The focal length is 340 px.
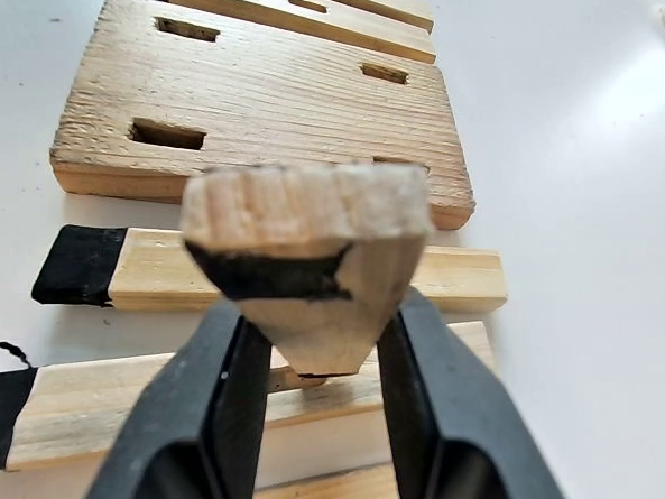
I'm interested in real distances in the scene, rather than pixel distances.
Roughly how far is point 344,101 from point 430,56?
0.325 ft

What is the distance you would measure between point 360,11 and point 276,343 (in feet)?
0.883

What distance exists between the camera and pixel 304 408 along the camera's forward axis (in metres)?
0.121

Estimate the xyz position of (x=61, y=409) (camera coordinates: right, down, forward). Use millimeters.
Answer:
(-86, 51, 105)

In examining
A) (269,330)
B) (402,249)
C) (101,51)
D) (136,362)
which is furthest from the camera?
(101,51)

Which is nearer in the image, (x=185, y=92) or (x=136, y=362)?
(x=136, y=362)

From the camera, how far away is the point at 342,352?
82 millimetres

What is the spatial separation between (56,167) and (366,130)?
0.495 feet

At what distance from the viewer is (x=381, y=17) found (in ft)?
0.864

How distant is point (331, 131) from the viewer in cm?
19.2

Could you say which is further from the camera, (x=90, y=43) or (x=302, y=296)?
(x=90, y=43)

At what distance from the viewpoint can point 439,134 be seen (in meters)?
0.217

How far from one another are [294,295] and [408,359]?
0.026 meters

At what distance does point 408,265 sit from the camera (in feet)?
0.165

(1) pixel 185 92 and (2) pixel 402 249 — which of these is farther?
(1) pixel 185 92

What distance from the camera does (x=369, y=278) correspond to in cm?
5.2

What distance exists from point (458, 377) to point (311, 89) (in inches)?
7.37

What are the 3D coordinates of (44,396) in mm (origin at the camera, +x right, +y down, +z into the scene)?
(-92, 47, 106)

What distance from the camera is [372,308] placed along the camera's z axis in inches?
2.37

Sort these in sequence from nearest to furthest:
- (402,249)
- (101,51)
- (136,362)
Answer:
(402,249)
(136,362)
(101,51)

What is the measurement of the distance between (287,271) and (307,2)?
0.855ft

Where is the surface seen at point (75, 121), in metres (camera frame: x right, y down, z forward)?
(-0.111, -0.055, 0.151)

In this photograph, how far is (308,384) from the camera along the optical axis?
12.4 centimetres
